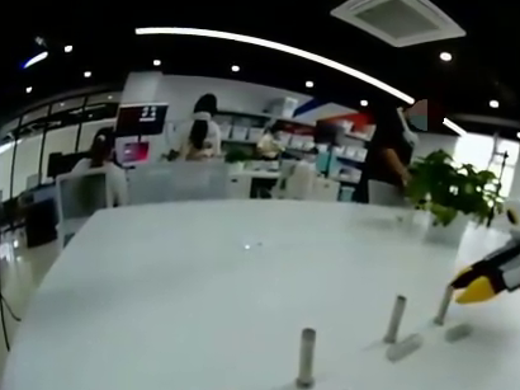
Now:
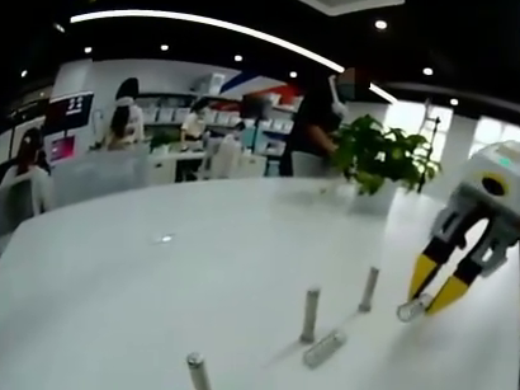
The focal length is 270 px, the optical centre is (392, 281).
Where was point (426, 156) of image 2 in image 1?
[495, 192]
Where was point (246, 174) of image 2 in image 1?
[321, 197]
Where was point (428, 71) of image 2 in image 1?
[494, 104]
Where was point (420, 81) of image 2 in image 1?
[487, 114]
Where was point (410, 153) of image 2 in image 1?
[480, 188]
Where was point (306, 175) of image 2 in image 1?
[382, 203]
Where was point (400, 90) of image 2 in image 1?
[468, 122]
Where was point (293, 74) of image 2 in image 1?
[364, 102]
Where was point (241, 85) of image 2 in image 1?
[313, 111]
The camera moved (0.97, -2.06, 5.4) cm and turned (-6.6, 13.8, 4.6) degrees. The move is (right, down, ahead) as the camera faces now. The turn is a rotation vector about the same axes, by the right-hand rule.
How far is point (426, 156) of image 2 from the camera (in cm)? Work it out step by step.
Match in image 1: (495, 192)
Lens distortion: too large to triangulate
Depth ≈ 84.4 cm
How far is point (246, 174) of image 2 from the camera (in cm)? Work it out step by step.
Match in image 1: (321, 197)
Lens distortion: too large to triangulate
Depth ≈ 251.0 cm
